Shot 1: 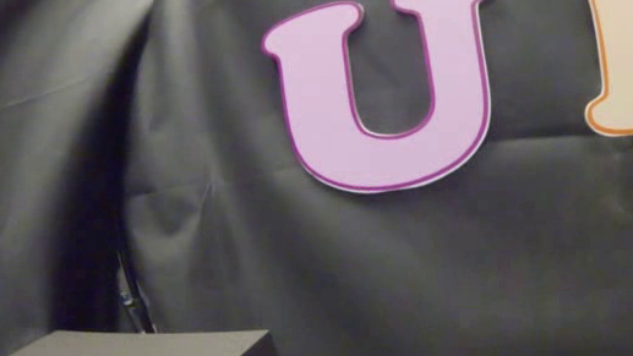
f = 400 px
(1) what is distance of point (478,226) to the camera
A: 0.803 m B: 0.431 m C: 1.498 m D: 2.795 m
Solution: B
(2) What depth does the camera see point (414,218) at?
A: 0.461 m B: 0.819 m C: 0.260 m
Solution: A
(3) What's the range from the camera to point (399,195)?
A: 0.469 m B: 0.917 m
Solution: A
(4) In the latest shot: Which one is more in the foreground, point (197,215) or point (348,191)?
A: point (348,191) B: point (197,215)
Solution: A
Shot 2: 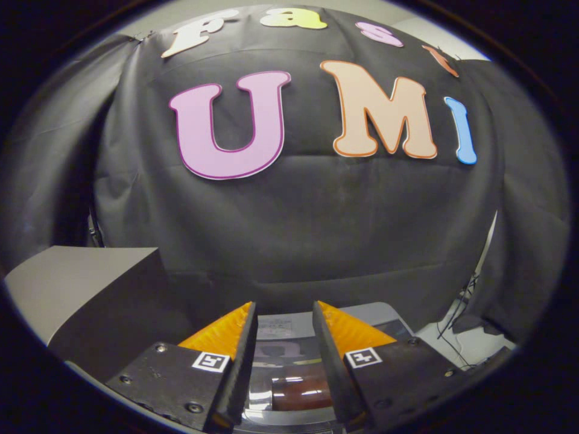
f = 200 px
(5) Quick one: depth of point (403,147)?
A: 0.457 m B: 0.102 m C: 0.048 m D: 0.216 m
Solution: A
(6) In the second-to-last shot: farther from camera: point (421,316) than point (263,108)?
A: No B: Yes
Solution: A
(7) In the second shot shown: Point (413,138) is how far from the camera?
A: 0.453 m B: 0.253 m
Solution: A
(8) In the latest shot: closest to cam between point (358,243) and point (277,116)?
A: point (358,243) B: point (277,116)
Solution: B
